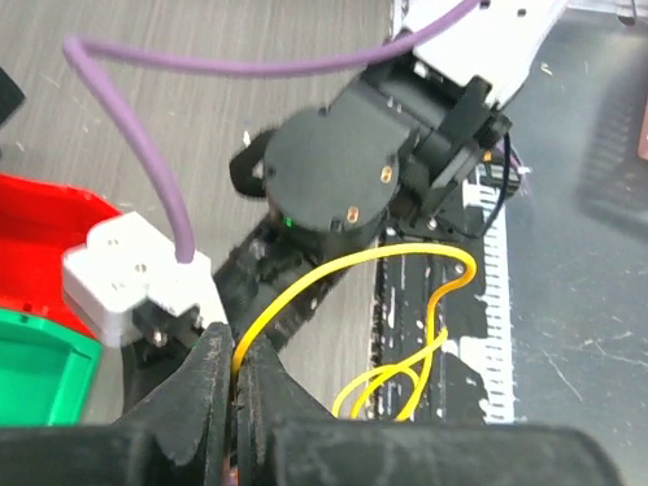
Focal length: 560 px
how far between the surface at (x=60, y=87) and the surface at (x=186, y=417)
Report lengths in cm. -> My estimate is 63.0 centimeters.
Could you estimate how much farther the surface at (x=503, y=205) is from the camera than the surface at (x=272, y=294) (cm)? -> Roughly 35.8 centimeters.
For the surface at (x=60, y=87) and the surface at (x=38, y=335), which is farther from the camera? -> The surface at (x=60, y=87) is further away.
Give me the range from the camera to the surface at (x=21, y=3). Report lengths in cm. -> I'd say 64.4 centimeters.
